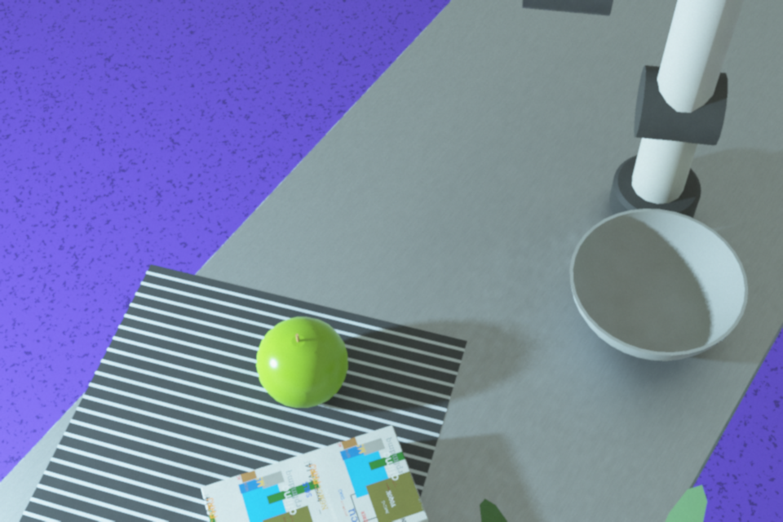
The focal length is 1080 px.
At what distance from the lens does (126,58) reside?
229.9 centimetres

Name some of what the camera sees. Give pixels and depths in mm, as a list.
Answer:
- bowl (657, 284): 1031 mm

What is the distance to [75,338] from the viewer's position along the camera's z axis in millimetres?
1907

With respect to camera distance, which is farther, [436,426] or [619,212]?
[619,212]

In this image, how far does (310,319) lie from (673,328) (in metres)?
0.34

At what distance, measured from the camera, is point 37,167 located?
2134mm

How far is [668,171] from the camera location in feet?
3.30

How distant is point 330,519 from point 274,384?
12.7 centimetres

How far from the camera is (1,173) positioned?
6.982 ft

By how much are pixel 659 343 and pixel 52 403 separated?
3.907 feet

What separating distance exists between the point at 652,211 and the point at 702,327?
0.12 m

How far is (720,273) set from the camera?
3.291 feet

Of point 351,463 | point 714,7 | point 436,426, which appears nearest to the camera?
point 714,7

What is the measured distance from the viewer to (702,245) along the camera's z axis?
101.4 centimetres

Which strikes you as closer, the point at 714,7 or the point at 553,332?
the point at 714,7

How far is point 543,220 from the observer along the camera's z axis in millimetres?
1082

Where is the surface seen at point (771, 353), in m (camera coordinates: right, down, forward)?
(0.654, 0.159, 1.851)

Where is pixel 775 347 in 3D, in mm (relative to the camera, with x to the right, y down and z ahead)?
(661, 150, 1858)
